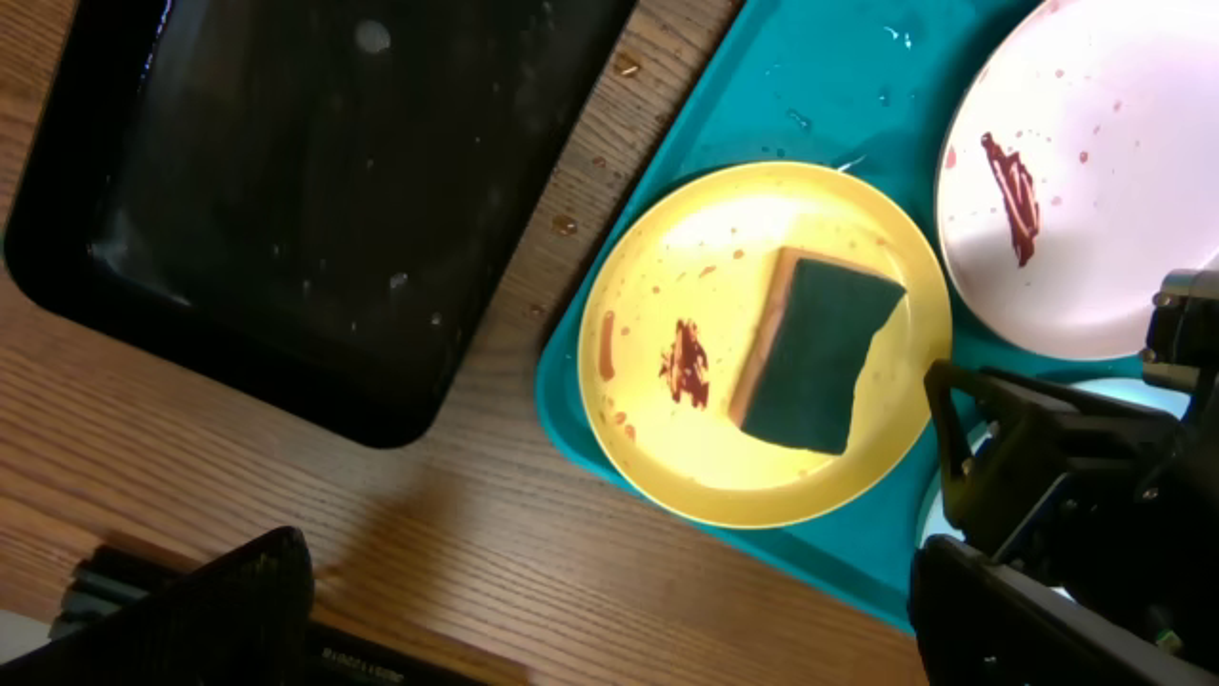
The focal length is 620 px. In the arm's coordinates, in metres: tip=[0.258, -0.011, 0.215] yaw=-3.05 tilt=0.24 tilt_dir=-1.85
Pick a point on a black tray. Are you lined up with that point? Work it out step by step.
Black tray: at (286, 172)
Spot straight below the gripper: (570, 313)
Gap right in the image ≈ -0.131 m
Gap up in the image ≈ 0.066 m
Image right, in the arm's axes = (cos(yaw), sin(yaw)) = (cos(-3.05), sin(-3.05)) = (-0.996, -0.091)
Image up, in the arm's axes = (-sin(yaw), cos(yaw)) = (0.091, -0.996)
Move = gap right * image right + gap up * image up = -0.131 * (-0.996, -0.091) + 0.066 * (0.091, -0.996) = (0.136, -0.054) m
Target = tip + move = (0.258, -0.011) + (0.136, -0.054) = (0.394, -0.065) m
Distance to move = sqrt(0.136^2 + (-0.054)^2) = 0.146 m
Lined up (within 0.02 m)? 0.146 >= 0.02, so no
